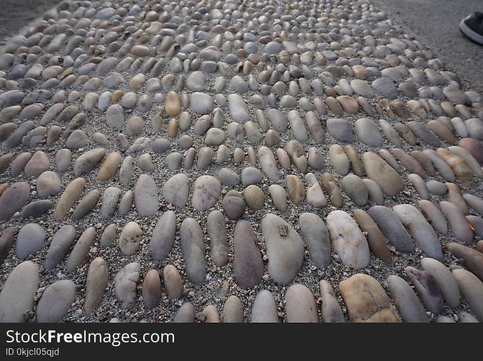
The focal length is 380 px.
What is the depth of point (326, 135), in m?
0.471
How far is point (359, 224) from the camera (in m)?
0.371
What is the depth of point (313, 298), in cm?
32.0
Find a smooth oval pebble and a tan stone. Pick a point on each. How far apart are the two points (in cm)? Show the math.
Smooth oval pebble: at (282, 248), depth ~ 34.7 cm
Tan stone: at (366, 300), depth ~ 31.7 cm
Offset across the image ~ 7.8 cm
Depth offset = 34.7 - 31.7 = 3.0 cm
Straight-line distance = sqrt(offset across the image**2 + depth offset**2) = sqrt(7.8**2 + 3.0**2) = 8.4 cm
